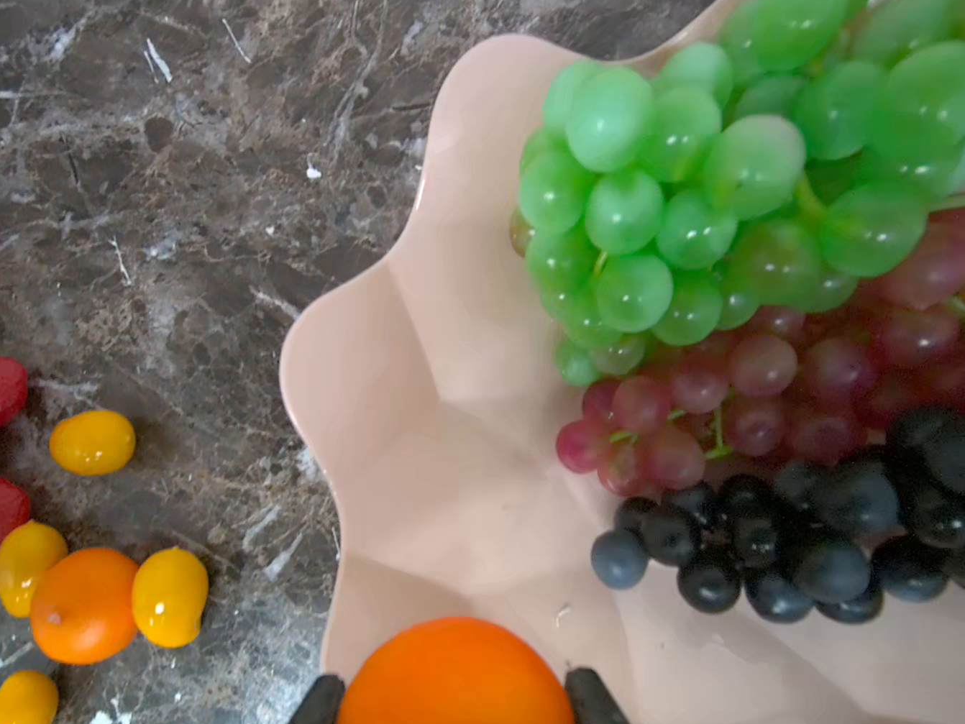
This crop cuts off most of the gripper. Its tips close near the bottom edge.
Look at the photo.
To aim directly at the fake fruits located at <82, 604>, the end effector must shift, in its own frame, down.
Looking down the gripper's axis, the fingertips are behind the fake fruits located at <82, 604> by 3.2 in.
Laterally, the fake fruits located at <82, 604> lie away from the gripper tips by 5.8 in to the left.
